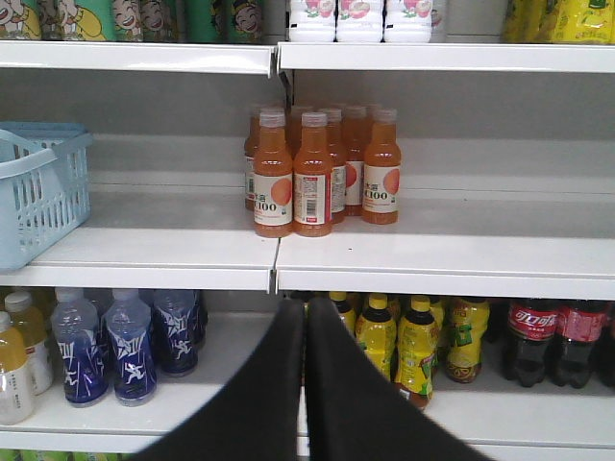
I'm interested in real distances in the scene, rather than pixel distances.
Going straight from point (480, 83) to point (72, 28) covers 698 mm.
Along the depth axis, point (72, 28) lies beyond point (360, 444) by 539 mm.
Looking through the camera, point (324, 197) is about 756 mm away.
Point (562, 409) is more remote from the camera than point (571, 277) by 169 mm.
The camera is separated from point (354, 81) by 922 mm.
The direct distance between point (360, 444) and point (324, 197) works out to 698 mm.
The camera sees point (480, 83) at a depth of 909 mm.
